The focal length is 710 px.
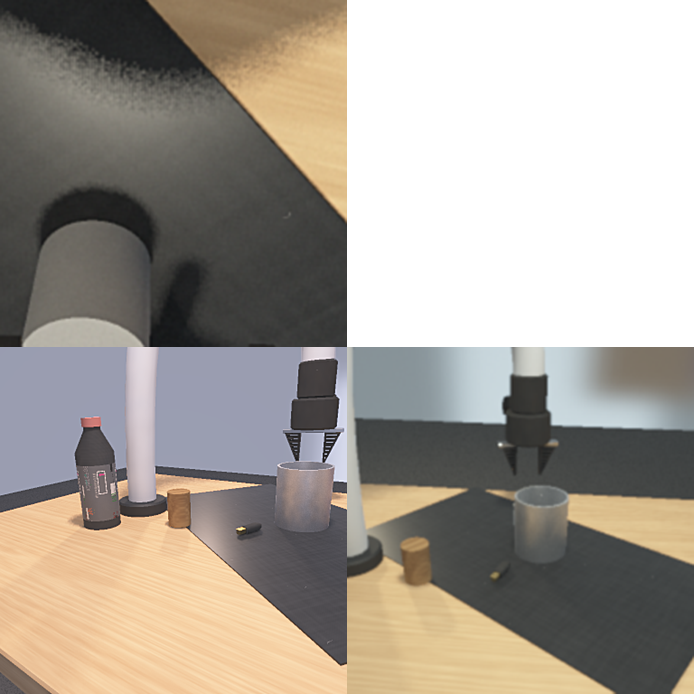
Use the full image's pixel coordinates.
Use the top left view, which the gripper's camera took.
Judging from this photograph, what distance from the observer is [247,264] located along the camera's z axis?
0.215m

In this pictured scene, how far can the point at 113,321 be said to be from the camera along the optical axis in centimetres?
17.6

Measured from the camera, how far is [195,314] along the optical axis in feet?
0.745

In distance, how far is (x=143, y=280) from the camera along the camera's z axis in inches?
7.80

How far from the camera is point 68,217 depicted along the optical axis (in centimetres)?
20.3

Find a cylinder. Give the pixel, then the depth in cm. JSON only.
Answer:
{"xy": [88, 314], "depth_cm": 17.5}

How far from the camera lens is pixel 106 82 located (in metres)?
0.178

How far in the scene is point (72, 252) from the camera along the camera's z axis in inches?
7.64
